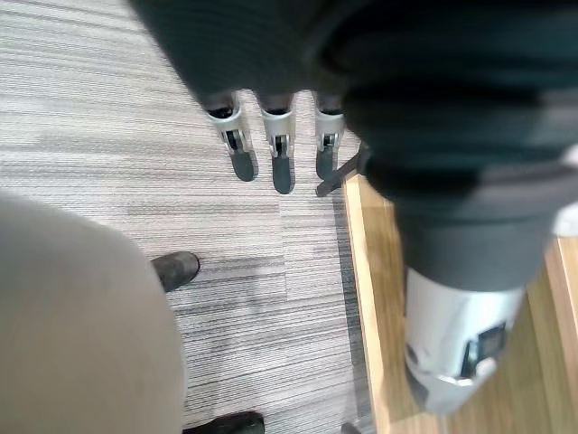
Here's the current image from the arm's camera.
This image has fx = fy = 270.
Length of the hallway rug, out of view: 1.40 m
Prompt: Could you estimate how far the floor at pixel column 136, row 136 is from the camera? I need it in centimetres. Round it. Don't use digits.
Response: fifty-two centimetres

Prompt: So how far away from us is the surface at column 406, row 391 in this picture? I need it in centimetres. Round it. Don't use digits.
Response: fifty centimetres

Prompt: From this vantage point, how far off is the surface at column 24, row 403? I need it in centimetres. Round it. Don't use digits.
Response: eleven centimetres

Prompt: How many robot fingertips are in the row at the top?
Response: Three fingertips.

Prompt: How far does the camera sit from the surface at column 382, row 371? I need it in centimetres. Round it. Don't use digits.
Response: fifty-one centimetres

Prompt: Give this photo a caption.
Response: A robot hand reaches down beside a wooden surface.

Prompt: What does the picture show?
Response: A robot hand with silver and dark grey fingers hangs above a streaked grey floor, beside a light wooden surface on the right and a smooth pale shape on the left.

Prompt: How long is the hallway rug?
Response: The hallway rug is 1.40 m long.

